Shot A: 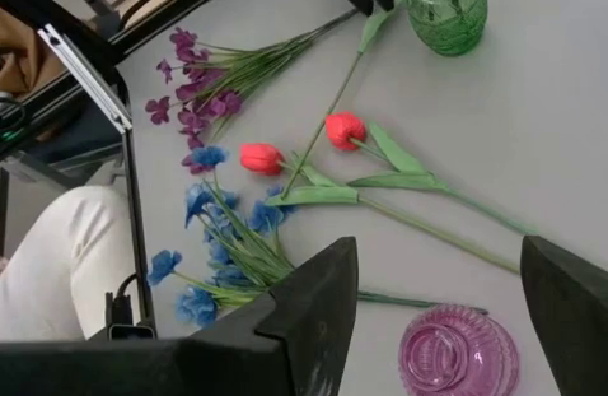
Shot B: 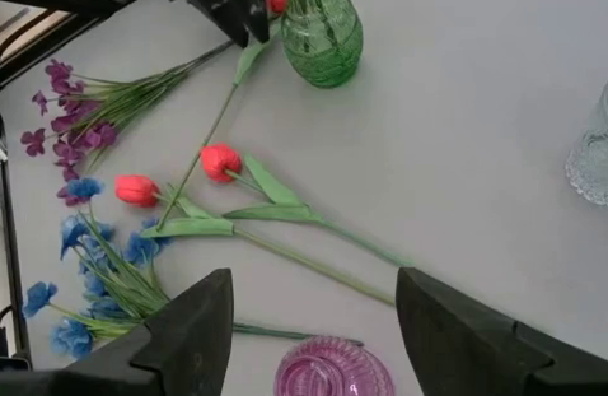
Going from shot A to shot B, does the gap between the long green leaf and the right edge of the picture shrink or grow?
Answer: Grow.
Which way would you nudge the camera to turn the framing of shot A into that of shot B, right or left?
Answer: Right.
